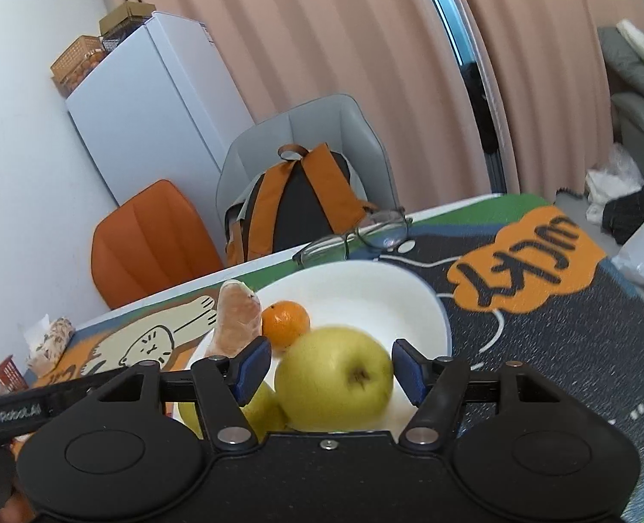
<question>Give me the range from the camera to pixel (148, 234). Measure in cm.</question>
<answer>100.0cm</answer>
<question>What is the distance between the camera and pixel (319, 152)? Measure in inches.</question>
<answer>25.5in</answer>
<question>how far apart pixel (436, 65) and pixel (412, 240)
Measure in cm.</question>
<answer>118.0cm</answer>
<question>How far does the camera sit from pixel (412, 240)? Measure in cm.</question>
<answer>32.9cm</answer>
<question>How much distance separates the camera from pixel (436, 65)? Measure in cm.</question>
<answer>109.9cm</answer>
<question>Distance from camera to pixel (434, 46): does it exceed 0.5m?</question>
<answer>Yes</answer>
